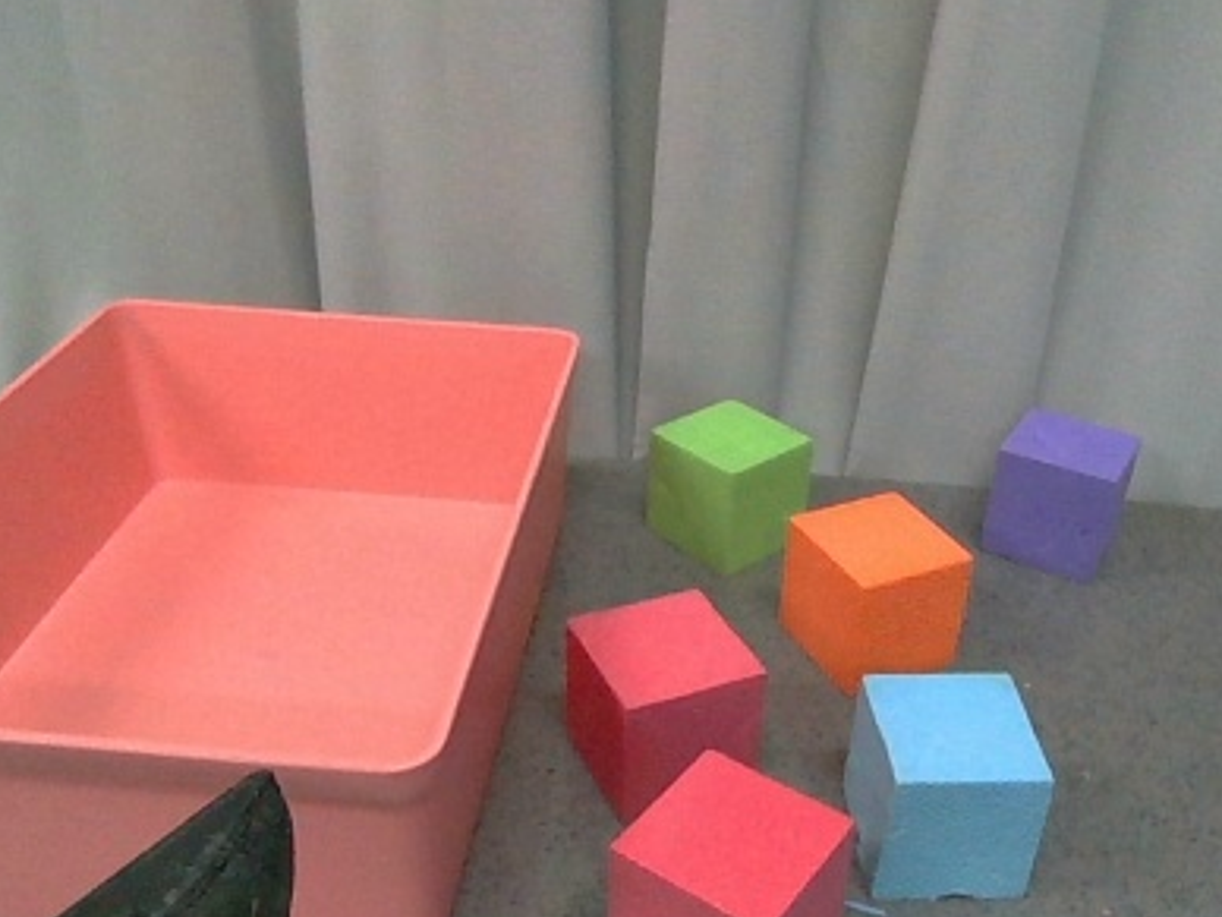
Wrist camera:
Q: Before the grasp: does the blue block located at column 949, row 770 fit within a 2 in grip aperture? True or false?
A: false
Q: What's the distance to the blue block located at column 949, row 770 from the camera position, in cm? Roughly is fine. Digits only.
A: 44
